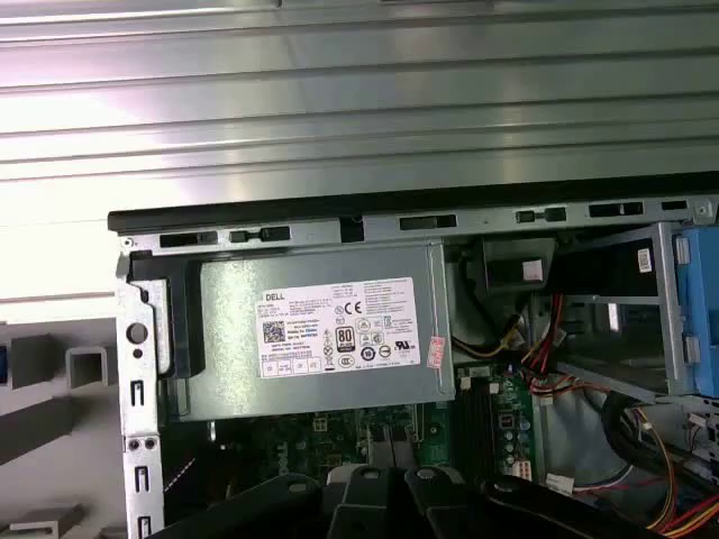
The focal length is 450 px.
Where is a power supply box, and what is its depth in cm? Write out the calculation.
Location: (320, 330)
Edges: (204, 339), (447, 319)
Span in the image = √((447 − 204)² + (339 − 319)²) = 244 px
Actual span ≈ 11.8 cm
Distance from the camera = focal length × actual span / span in the image = 450 × 11.8 / 244 = 21.8 cm
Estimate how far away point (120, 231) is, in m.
0.203
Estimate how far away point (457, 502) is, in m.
0.096
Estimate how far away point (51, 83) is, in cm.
37.5
